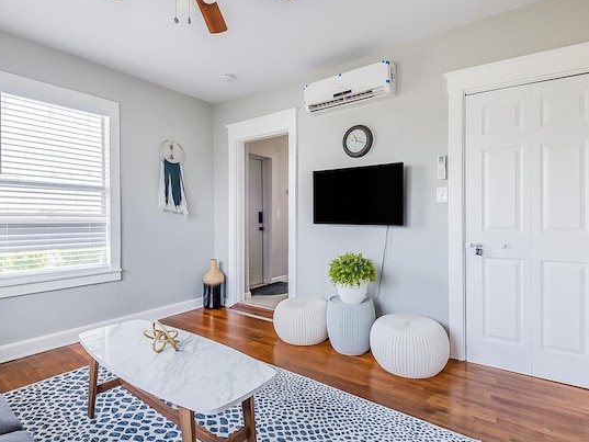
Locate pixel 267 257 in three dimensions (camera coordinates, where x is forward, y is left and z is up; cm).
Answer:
(553, 44, -59)

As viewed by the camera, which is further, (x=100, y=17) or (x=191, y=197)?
(x=191, y=197)

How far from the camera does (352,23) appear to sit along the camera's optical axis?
250 cm

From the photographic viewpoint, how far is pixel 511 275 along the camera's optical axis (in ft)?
7.75

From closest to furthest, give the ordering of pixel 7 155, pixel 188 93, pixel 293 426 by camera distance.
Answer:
1. pixel 293 426
2. pixel 7 155
3. pixel 188 93

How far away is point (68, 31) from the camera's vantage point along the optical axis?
2661 mm

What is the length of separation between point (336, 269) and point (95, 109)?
2.66 metres

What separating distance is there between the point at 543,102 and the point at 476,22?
0.78m

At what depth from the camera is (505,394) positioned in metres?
2.07

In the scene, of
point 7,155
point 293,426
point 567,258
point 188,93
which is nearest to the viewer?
point 293,426

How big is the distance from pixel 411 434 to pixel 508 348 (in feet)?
3.81

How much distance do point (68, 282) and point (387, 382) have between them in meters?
2.78

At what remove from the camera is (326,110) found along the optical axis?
3222mm

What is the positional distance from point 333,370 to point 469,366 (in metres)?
1.01

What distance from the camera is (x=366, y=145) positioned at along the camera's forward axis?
2998 mm

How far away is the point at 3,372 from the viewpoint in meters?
2.53

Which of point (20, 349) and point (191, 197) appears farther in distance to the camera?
point (191, 197)

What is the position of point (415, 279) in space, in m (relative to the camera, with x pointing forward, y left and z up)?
(2.77, -1.00, -0.48)

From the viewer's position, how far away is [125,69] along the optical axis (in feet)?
11.0

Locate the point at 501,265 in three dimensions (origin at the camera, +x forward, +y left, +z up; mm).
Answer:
(2399, -1505, -326)

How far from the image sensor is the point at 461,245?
252cm

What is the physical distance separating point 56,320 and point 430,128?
11.6 feet

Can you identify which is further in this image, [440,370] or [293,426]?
[440,370]
